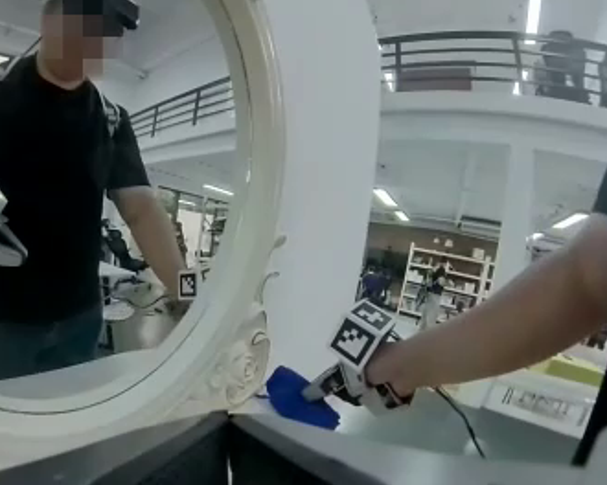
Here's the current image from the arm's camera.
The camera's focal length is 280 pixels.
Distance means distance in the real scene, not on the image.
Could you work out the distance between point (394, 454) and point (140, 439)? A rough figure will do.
approximately 0.08 meters
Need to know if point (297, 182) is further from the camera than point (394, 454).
yes
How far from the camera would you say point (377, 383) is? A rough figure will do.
approximately 0.38 meters
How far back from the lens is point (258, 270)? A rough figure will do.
approximately 0.42 meters
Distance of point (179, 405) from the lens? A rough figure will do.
approximately 0.31 meters
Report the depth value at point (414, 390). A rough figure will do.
approximately 0.38 meters
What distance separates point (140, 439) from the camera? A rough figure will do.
approximately 0.06 meters
